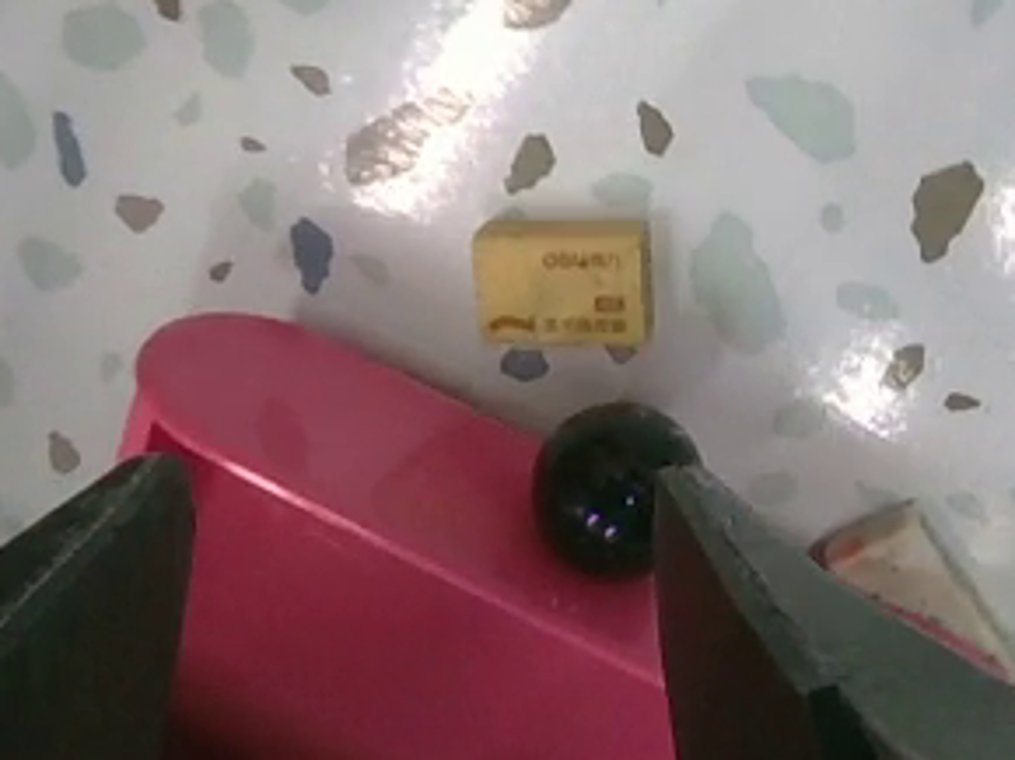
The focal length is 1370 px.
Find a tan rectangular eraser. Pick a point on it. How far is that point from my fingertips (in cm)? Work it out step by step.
Where the fingertips would meet: pixel (419, 485), depth ≈ 14.8 cm
Tan rectangular eraser: pixel (561, 281), depth ≈ 25.4 cm
Forward = object depth - fingertip depth = 25.4 - 14.8 = 10.6 cm
Right of the fingertips ≈ 2.1 cm
Down from the fingertips ≈ -2.0 cm
Straight-line distance = sqrt(forward^2 + right^2 + down^2) = sqrt(10.6^2 + 2.1^2 + (-2.0)^2) = 11.0 cm
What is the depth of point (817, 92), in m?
0.243
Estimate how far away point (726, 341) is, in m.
0.263
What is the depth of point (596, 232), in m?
0.252
